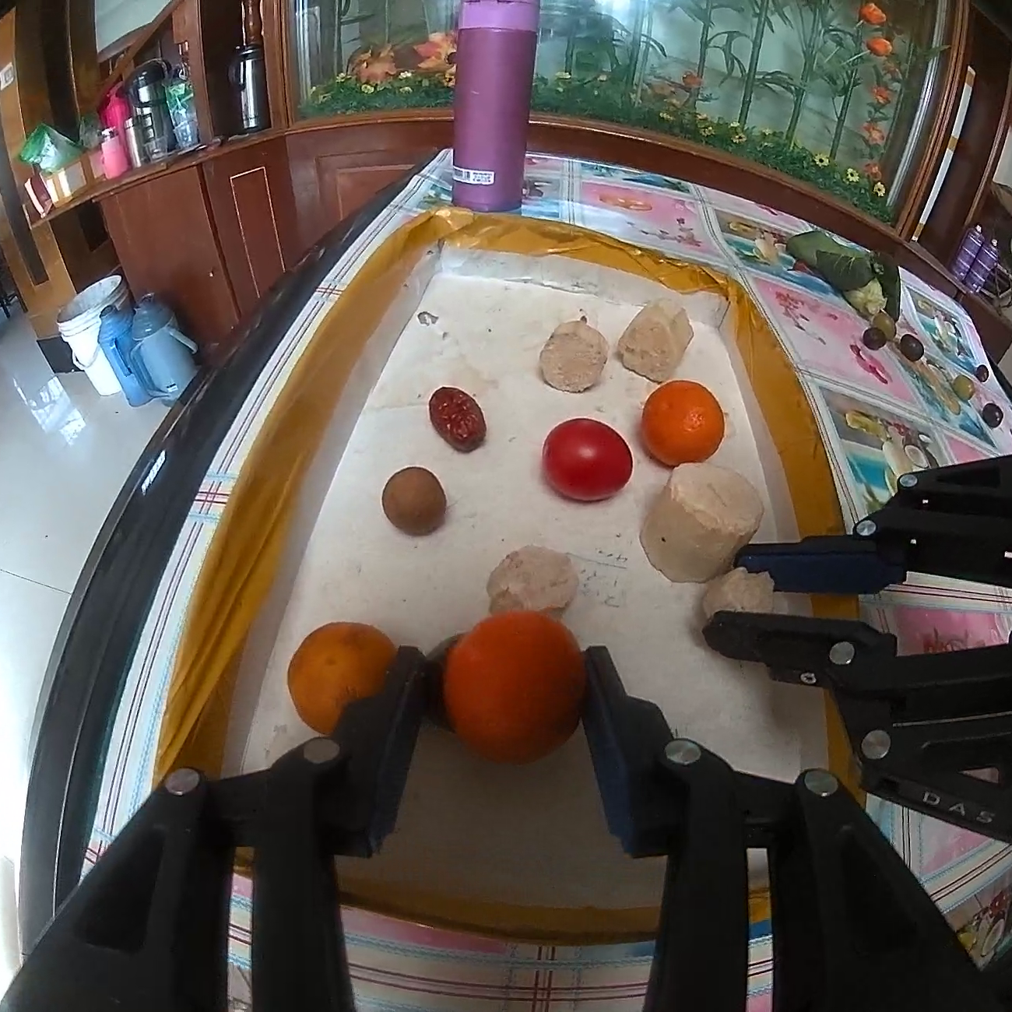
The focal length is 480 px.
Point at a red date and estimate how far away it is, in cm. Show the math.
Pixel: (455, 419)
Edges: (438, 433), (476, 403)
Size in pixels = √((476 − 438)² + (433 − 403)²) = 48 px
Actual size ≈ 1.9 cm
Distance from the camera = focal length × actual size / size in pixels = 480 × 1.9 / 48 = 19.0 cm
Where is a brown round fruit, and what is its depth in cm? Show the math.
Pixel: (413, 503)
Edges: (398, 470), (430, 534)
Size in pixels = √((430 − 398)² + (534 − 470)²) = 72 px
Actual size ≈ 2.4 cm
Distance from the camera = focal length × actual size / size in pixels = 480 × 2.4 / 72 = 16.0 cm
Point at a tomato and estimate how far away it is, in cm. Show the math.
Pixel: (587, 458)
Edges: (541, 460), (633, 460)
Size in pixels = 633 − 541 = 92 px
Actual size ≈ 3.3 cm
Distance from the camera = focal length × actual size / size in pixels = 480 × 3.3 / 92 = 17.2 cm
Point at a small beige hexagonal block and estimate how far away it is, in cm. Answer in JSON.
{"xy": [738, 592], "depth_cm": 14.0}
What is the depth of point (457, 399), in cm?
18.0
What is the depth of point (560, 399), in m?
0.207
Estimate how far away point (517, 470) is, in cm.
18.3
